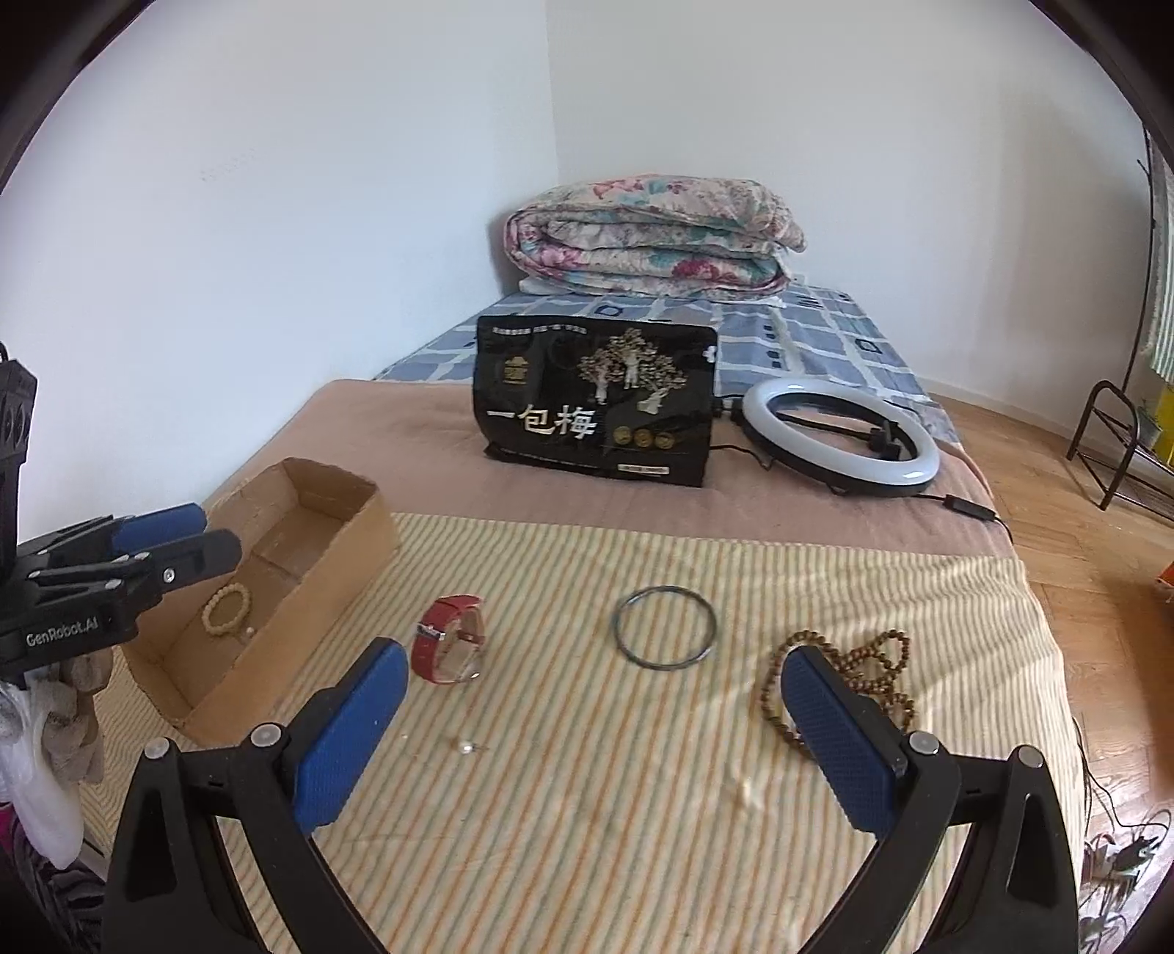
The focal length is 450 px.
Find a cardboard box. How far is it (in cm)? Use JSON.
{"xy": [322, 587], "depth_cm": 28.6}
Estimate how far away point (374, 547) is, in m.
0.34
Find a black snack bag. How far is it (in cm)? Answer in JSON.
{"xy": [594, 400], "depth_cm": 41.0}
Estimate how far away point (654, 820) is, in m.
0.20
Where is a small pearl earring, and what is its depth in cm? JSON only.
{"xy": [467, 748], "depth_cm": 23.4}
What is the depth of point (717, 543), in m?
0.35
